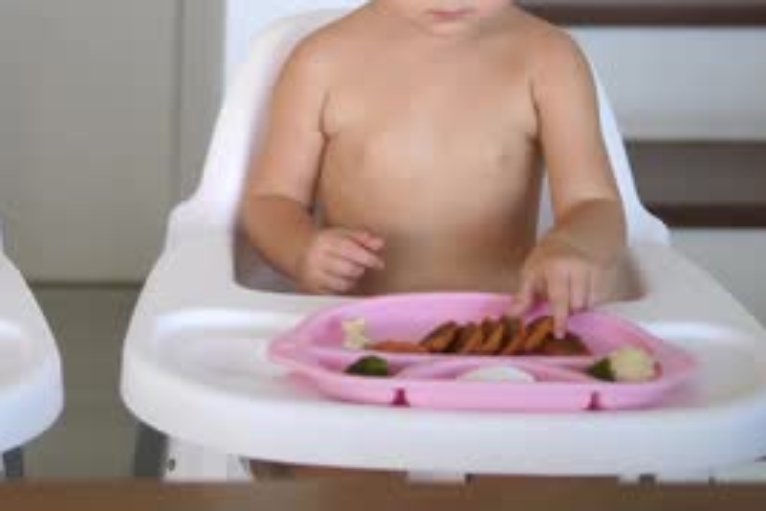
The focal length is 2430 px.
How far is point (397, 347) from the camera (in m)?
1.63
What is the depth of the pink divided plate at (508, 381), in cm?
158.8
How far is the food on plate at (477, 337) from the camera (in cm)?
164.6
